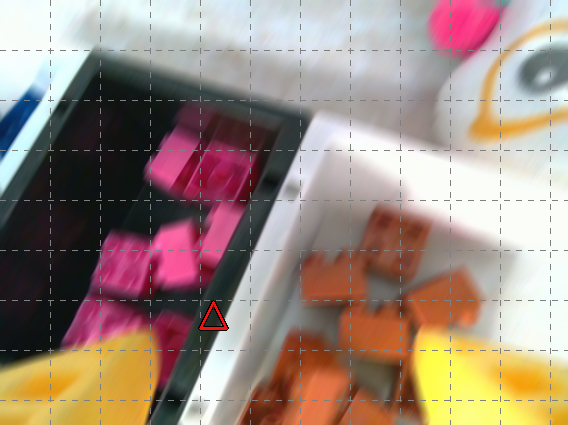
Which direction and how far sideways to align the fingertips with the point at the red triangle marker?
2.7 centimetres to the left
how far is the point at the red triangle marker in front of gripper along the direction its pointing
~3.3 centimetres
